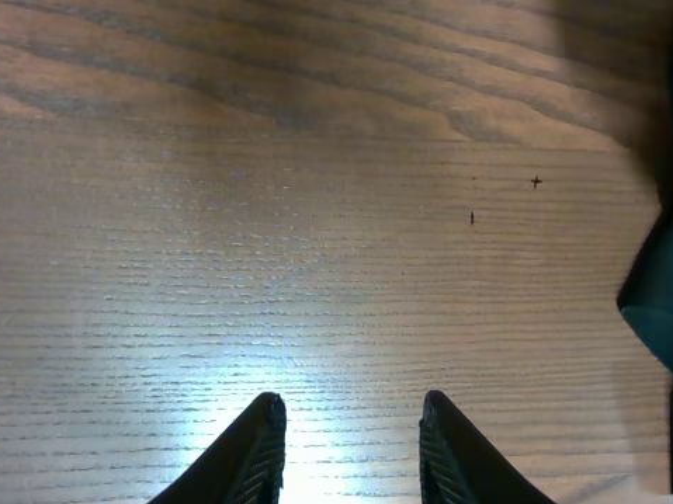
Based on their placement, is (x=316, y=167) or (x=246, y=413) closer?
(x=246, y=413)

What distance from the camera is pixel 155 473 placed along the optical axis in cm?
19.7

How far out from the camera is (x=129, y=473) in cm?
19.5

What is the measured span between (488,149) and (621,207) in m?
0.083

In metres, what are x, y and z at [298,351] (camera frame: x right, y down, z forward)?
(-0.017, 0.045, 0.205)

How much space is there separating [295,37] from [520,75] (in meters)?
0.107

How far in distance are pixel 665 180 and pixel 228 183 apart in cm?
22.5

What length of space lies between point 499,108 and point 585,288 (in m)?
0.104

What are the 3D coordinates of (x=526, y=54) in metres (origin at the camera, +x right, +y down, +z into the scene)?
(0.089, -0.093, 0.212)

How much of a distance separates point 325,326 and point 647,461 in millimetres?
210

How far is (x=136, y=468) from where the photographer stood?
0.640 feet

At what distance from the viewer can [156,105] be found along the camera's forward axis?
7.12 inches

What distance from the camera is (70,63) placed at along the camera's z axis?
0.566 ft

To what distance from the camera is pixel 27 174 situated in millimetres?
174

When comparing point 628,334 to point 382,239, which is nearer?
point 382,239

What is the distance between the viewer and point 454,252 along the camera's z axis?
0.216 metres

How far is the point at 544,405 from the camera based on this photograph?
0.237 m

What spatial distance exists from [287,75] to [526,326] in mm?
166

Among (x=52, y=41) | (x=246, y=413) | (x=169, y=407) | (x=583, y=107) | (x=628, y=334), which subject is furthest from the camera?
(x=628, y=334)

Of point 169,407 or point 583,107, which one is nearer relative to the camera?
point 169,407

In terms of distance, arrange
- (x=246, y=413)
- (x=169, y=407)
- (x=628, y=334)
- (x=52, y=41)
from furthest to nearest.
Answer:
(x=628, y=334), (x=169, y=407), (x=52, y=41), (x=246, y=413)

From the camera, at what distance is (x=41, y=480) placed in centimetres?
18.7

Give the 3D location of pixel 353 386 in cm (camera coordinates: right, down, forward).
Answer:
(0.8, 6.3, 21.2)
